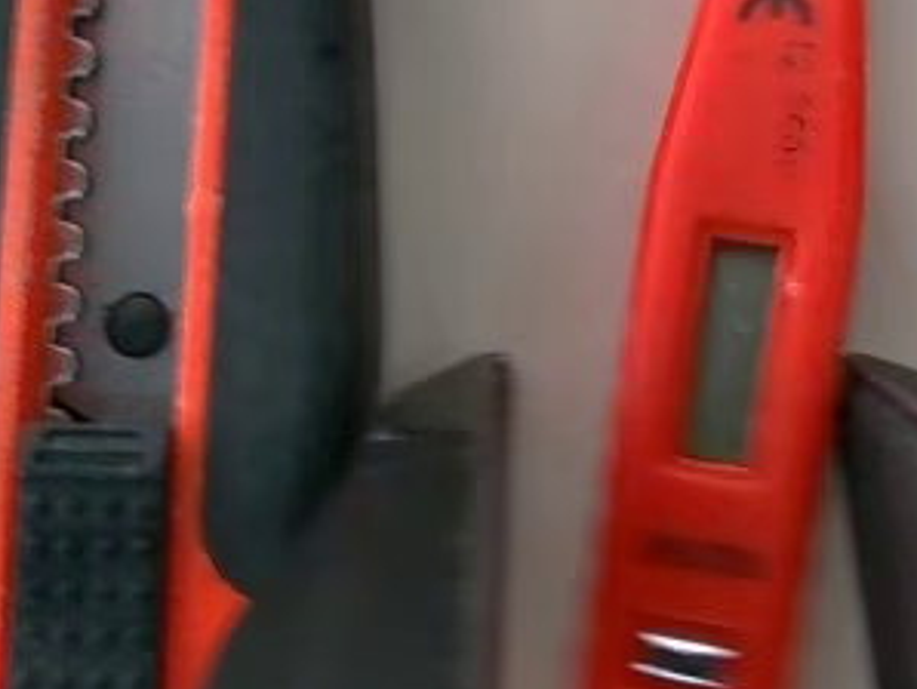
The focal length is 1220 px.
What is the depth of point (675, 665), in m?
0.096
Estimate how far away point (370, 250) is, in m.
0.089
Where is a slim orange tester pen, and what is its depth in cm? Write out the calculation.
Position in the image: (715, 364)
Edges: (638, 252), (852, 282)
Size in pixels = sqrt((852 - 638)^2 + (282 - 252)^2) = 216 px
Physical size: about 1.7 cm
Depth = focal length * physical size / size in pixels = 1220 * 1.7 / 216 = 9.6 cm
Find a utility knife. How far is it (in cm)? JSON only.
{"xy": [100, 302], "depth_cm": 8.6}
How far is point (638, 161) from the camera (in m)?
0.099
